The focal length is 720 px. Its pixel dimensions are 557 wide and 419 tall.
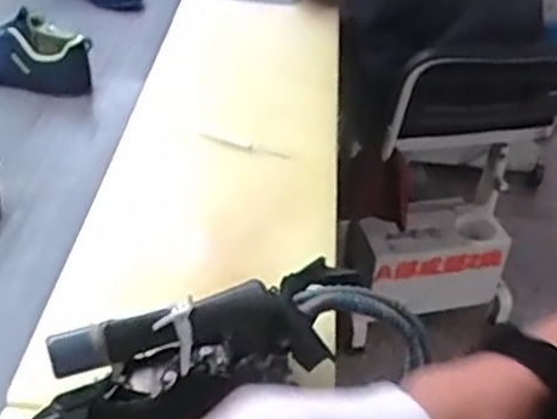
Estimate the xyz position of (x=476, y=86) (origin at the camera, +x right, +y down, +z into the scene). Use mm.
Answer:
(349, -217, 1247)

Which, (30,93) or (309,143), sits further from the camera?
(30,93)

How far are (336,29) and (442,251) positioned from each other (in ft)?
1.992

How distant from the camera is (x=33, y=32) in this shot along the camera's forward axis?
109.5 cm

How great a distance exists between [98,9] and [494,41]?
2.466 feet

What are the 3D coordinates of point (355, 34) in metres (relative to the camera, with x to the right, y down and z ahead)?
(0.140, -0.316, 1.301)

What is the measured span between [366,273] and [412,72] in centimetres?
47.5

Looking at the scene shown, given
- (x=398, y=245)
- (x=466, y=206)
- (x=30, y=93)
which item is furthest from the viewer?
(x=466, y=206)

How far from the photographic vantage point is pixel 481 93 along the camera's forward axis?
1254mm

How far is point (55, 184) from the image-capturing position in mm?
935

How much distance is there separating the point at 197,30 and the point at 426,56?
15.05 inches

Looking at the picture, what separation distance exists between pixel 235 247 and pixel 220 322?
29.2 centimetres

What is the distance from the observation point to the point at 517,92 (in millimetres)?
1265

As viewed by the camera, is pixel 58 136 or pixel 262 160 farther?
pixel 58 136

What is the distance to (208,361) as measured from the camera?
568 mm

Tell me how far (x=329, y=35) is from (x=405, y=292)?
640 mm

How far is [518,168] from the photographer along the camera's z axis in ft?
7.136

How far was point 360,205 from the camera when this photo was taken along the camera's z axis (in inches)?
54.80

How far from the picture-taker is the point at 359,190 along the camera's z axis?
4.506 ft

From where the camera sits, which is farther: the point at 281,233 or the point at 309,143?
the point at 309,143

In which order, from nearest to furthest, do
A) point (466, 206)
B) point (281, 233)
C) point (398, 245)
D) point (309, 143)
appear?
point (281, 233)
point (309, 143)
point (398, 245)
point (466, 206)

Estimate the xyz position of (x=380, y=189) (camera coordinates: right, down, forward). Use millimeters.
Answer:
(194, -38, 1348)

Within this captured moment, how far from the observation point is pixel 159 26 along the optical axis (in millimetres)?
1254
